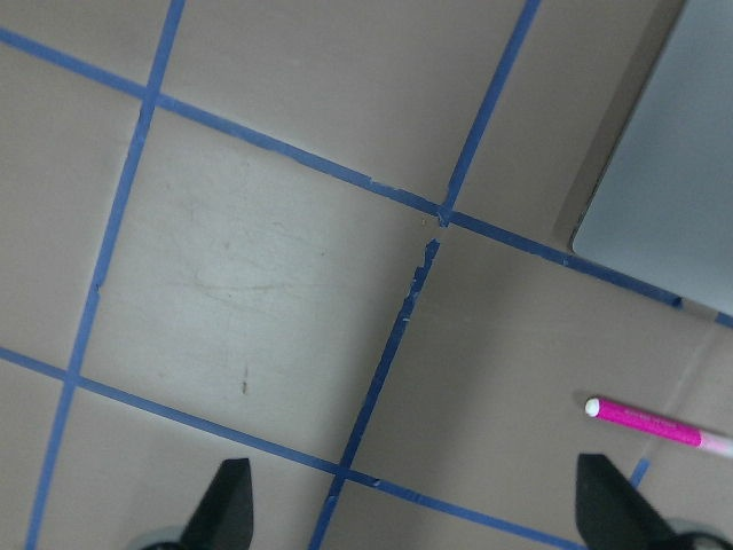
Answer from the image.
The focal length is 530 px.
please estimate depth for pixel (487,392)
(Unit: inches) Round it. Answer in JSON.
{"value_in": 18}
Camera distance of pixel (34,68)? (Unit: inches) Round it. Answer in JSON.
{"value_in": 16}
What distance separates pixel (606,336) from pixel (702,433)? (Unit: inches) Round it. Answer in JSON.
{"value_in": 5}
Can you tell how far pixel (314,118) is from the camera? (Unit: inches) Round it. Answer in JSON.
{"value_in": 16}
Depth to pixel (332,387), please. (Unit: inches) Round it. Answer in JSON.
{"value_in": 18}
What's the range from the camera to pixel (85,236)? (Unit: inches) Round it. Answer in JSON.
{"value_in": 17}
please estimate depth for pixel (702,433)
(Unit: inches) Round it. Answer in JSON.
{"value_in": 18}
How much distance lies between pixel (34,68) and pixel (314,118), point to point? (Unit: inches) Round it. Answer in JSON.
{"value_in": 8}
